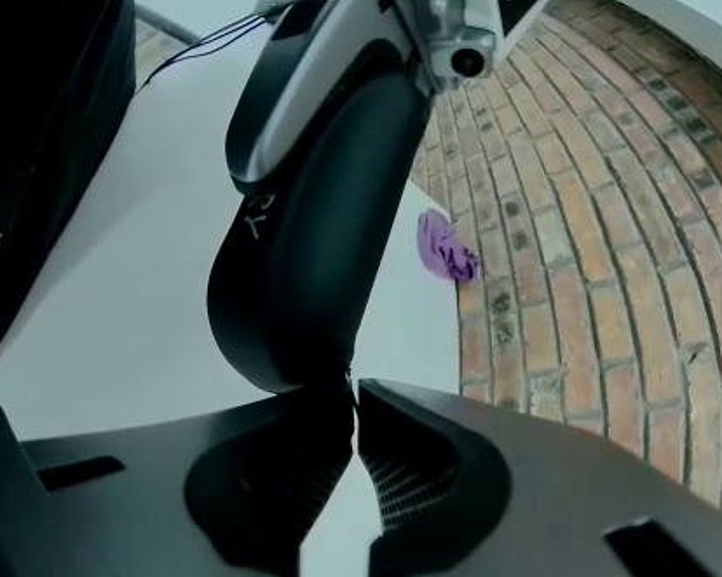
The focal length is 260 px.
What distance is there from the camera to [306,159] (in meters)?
0.083

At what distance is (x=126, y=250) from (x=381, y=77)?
24.5cm

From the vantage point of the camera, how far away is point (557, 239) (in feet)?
1.333

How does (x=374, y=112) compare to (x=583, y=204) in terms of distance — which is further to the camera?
(x=583, y=204)

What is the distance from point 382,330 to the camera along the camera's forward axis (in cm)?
37.5

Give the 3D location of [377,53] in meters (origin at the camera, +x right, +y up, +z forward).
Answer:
(0.007, 0.096, 0.082)

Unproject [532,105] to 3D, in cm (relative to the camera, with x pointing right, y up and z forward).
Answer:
(44.2, 44.8, 49.7)

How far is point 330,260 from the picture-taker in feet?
0.290

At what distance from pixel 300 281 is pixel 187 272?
0.645ft

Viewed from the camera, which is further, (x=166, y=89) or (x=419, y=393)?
(x=166, y=89)

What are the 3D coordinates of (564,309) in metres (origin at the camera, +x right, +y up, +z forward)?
(0.330, -0.043, 0.372)

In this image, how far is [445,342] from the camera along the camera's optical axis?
18.57 inches

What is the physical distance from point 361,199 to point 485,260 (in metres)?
0.492

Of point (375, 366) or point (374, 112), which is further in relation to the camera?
point (375, 366)

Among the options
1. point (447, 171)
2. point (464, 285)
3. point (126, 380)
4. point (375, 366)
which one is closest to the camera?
point (126, 380)

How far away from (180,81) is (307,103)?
33.1cm

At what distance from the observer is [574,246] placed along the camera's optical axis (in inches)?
14.92

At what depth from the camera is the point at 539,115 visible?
1.568 feet

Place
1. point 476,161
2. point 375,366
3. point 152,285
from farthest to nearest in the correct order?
point 476,161 → point 375,366 → point 152,285

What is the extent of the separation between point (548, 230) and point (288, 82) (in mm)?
516

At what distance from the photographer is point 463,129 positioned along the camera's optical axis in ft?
2.182

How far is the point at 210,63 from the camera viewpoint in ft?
0.851

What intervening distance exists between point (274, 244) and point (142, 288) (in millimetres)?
197
